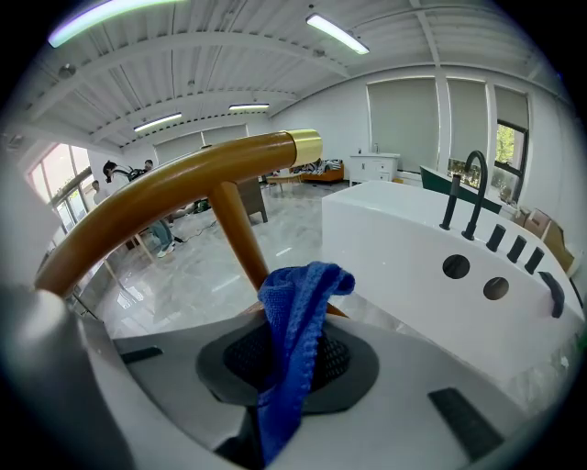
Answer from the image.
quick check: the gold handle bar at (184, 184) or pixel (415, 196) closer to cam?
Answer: I'd say the gold handle bar at (184, 184).
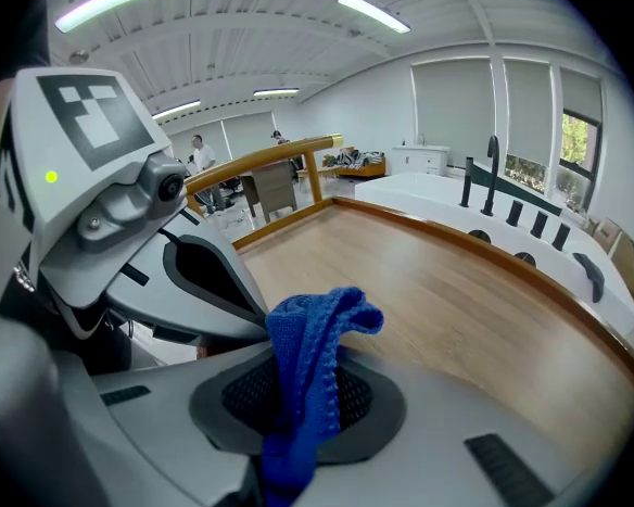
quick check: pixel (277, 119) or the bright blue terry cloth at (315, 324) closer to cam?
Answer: I'd say the bright blue terry cloth at (315, 324).
